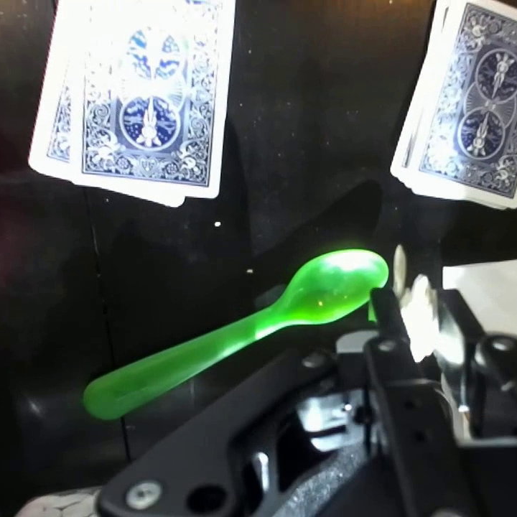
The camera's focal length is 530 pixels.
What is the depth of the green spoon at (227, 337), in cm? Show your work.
Physical size ≈ 16.0 cm
Edges: (86, 408), (384, 259)
Apparent size = √((384 − 86)² + (408 − 259)²) = 333 px
Depth = focal length × physical size / apparent size = 530 × 16.0 / 333 = 25.5 cm
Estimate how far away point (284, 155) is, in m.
0.247
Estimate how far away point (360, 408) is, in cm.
12.2
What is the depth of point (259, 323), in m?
0.257
